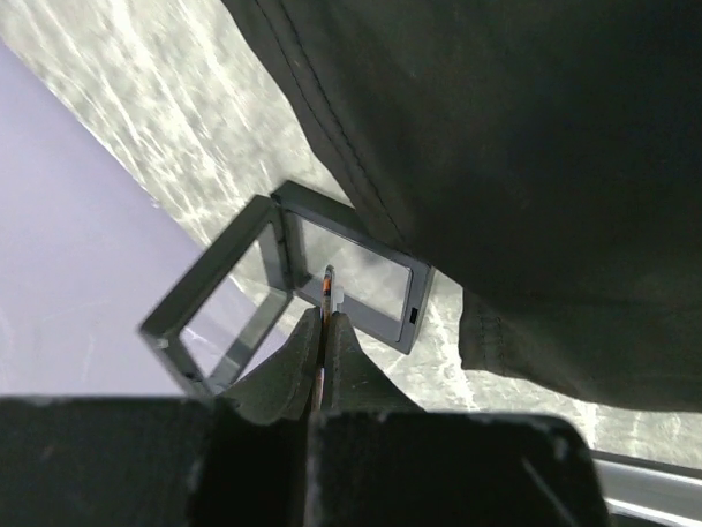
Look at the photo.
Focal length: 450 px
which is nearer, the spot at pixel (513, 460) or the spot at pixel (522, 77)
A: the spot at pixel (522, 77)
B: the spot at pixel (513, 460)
B
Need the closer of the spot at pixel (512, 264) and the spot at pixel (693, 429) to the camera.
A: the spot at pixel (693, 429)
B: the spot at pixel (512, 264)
B
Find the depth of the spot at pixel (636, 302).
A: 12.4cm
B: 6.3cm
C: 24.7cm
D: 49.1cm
A
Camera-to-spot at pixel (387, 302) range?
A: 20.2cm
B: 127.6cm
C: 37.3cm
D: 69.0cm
A
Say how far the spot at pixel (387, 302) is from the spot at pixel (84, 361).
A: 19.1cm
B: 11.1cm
A
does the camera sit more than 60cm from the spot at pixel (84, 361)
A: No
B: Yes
A
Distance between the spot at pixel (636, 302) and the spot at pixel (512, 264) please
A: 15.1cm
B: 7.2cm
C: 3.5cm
C
